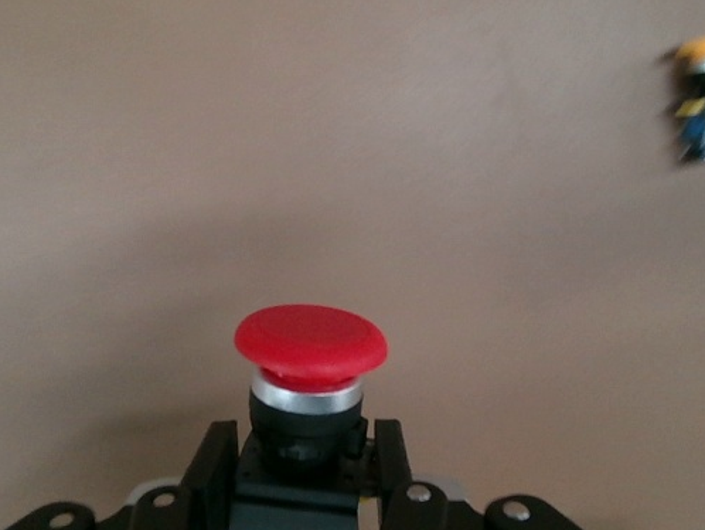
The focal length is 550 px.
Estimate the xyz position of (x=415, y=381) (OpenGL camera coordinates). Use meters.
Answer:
(0.045, -0.083, -0.394)

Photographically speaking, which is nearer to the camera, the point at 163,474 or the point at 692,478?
the point at 163,474

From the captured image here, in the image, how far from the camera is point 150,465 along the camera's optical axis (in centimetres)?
39.3

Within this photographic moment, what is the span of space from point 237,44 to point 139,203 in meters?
0.122

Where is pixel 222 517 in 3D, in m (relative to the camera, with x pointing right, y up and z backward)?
(-0.032, -0.063, -0.137)

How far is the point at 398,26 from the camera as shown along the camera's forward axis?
1.143 feet

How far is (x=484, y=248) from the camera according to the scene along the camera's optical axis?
37.9 cm

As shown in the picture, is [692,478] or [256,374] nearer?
[256,374]

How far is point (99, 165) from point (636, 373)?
1.320ft

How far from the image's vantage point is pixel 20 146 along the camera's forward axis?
1.140 feet

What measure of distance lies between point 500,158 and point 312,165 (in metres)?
0.126

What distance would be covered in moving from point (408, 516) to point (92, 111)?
332mm

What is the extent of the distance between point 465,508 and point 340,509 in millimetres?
31

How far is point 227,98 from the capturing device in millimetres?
350

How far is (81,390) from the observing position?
380 mm

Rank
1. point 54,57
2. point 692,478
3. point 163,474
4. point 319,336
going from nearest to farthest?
1. point 319,336
2. point 54,57
3. point 163,474
4. point 692,478

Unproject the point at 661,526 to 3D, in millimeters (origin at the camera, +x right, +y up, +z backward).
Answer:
(237, -201, -428)

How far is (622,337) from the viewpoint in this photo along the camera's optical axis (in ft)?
1.302

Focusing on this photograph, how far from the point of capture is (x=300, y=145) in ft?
1.177

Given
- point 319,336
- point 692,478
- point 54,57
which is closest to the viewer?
point 319,336

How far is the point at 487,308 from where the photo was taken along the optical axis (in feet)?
1.269

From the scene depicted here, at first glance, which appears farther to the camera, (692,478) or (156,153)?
(692,478)

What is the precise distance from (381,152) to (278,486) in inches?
10.46
